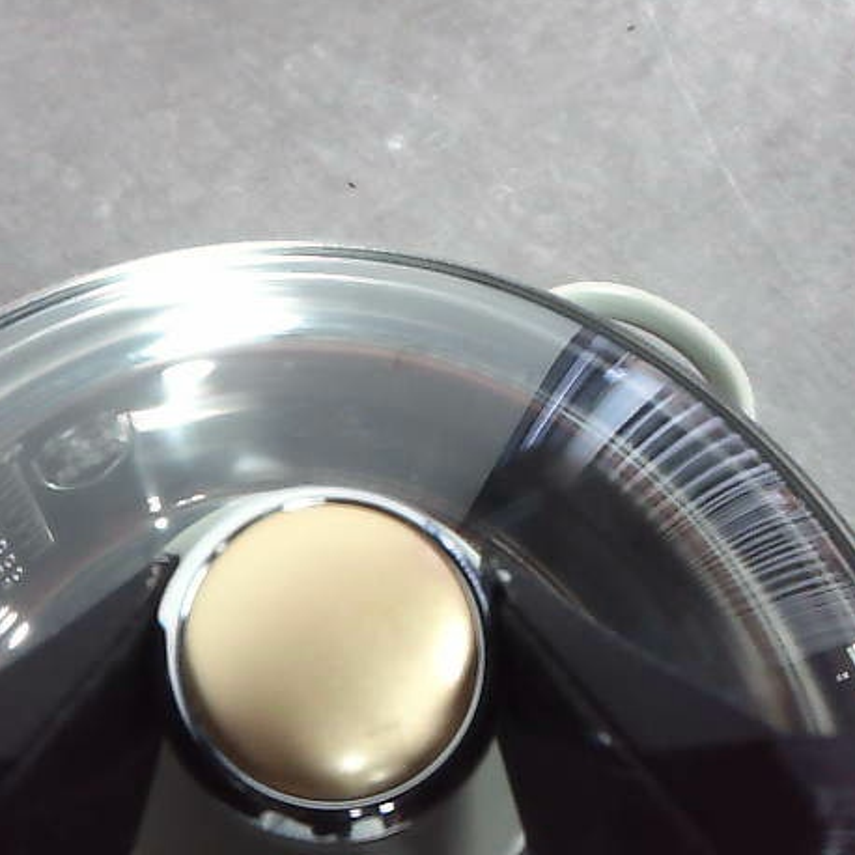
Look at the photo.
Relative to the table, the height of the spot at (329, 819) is 20.2 cm.
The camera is 30.2 cm above the table.
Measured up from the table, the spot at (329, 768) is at 20.4 cm.
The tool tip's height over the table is 18.2 cm.
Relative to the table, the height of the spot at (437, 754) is 20.4 cm.
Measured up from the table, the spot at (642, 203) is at 0.0 cm.
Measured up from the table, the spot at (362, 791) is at 20.4 cm.
